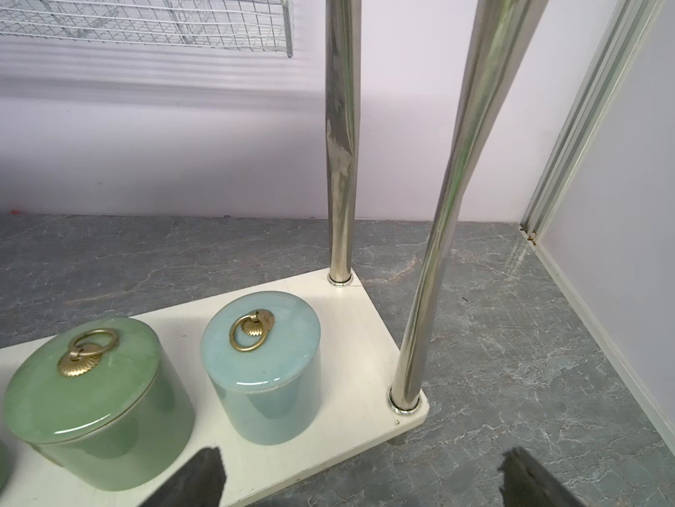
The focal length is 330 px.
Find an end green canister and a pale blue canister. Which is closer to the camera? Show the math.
End green canister: at (98, 402), depth ≈ 18.4 cm
Pale blue canister: at (260, 343), depth ≈ 20.9 cm
Compare the depths: 18.4 < 20.9
Answer: end green canister
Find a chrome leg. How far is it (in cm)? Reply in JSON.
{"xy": [509, 27], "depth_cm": 11.2}
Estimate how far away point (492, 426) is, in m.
0.35
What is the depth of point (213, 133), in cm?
50.4
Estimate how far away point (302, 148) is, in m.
0.53
